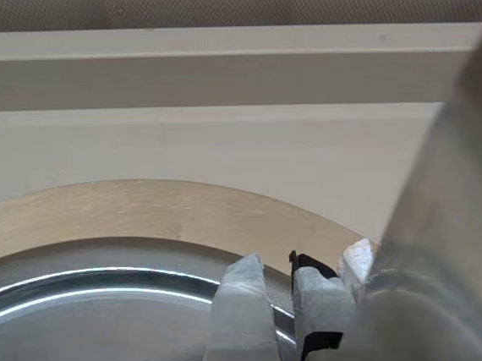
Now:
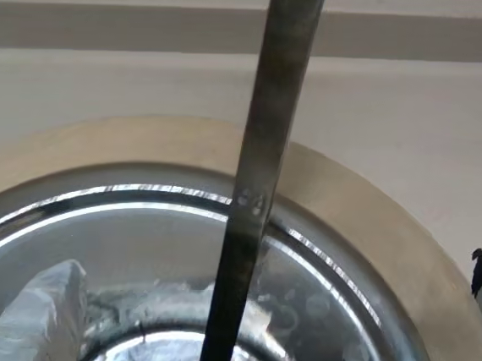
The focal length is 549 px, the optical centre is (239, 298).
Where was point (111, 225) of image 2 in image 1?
[72, 311]
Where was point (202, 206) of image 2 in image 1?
[175, 287]
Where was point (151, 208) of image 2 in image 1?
[118, 290]
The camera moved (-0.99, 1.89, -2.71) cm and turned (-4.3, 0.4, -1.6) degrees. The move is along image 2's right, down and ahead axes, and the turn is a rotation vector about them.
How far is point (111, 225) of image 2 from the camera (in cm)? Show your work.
In image 1: (72, 311)
Lens distortion: small
Corrected for the turn = (72, 311) rotated by (4.3, -0.4, 1.6) degrees = (68, 265)
Disparity in x = 68 − 111 = -43 px
Pixels from centre = 68 − 239 = -171 px
Depth = (focal length × move right − pixels from centre × move ahead) ÷ disparity = (549 × (-0.99) − (-171) × (-2.71)) ÷ (-43) = (-543.51 − 463.41) ÷ (-43) = -1006.92 ÷ (-43) = 23.4 cm
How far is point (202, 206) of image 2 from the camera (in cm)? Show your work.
In image 1: (175, 287)
Lens distortion: small
Corrected for the turn = (175, 287) rotated by (4.3, -0.4, 1.6) degrees = (172, 244)
Disparity in y = 244 − 206 = 38 px
Pixels from centre = 244 − 298 = -54 px
Depth = (focal length × move down − pixels from centre × move ahead) ÷ disparity = (549 × 1.89 − (-54) × (-2.71)) ÷ 38 = (1037.61 − 146.34) ÷ 38 = 891.27 ÷ 38 = 23.5 cm
